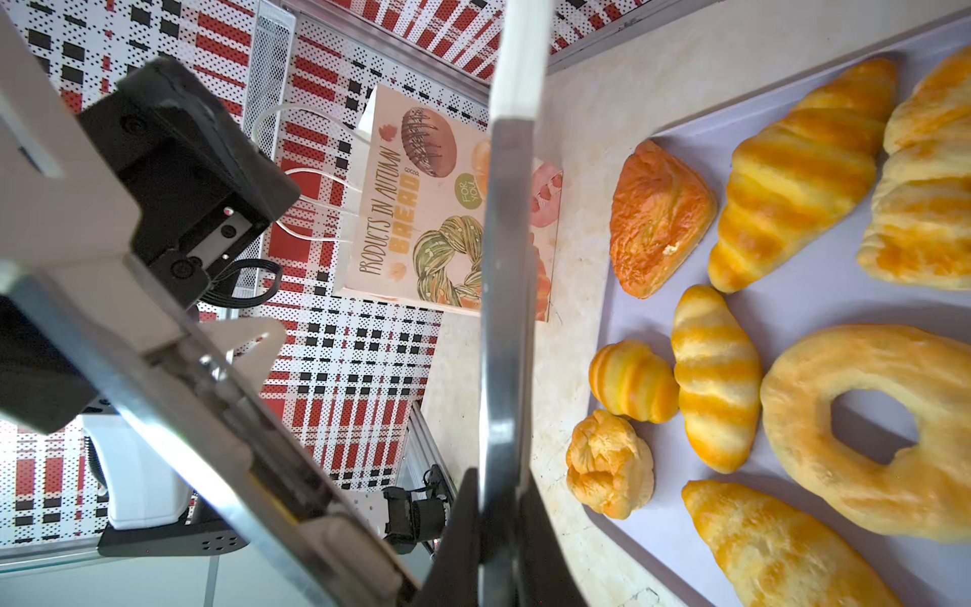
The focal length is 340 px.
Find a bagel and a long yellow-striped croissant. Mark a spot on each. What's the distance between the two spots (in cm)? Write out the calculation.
Bagel: pixel (881, 361), depth ≈ 18.4 cm
Long yellow-striped croissant: pixel (804, 169), depth ≈ 21.1 cm
Gap across the image ≈ 10.8 cm
Depth gap = 21.1 - 18.4 = 2.7 cm
Straight-line distance = √(gap across the image² + depth gap²) = √(10.8² + 2.7²) = 11.1 cm
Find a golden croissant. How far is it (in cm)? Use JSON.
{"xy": [787, 561], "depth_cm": 19.4}
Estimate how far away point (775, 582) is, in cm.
19.5
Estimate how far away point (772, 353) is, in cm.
24.7
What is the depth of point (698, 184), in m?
0.293
